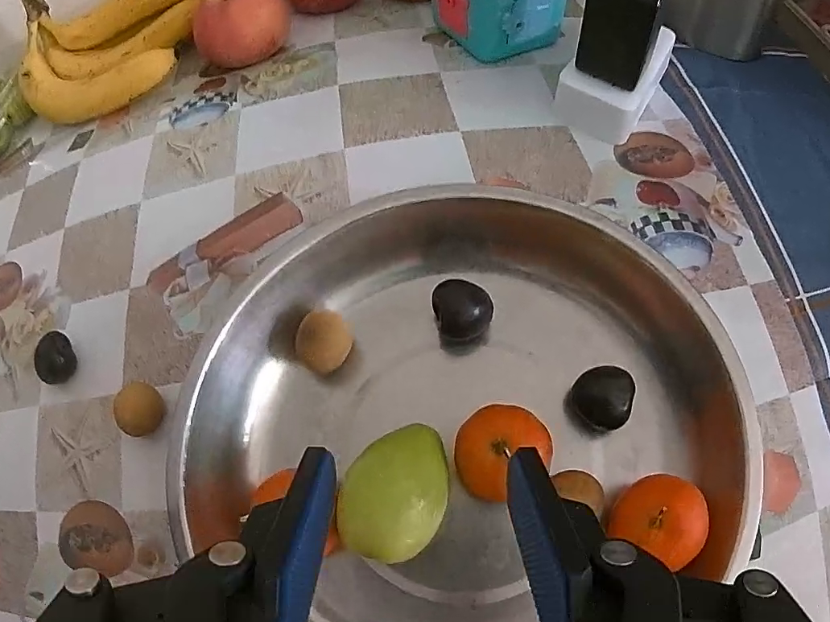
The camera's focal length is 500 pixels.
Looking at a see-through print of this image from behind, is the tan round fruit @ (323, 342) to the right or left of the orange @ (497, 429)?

right

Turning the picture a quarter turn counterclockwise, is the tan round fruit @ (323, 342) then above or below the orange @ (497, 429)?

below

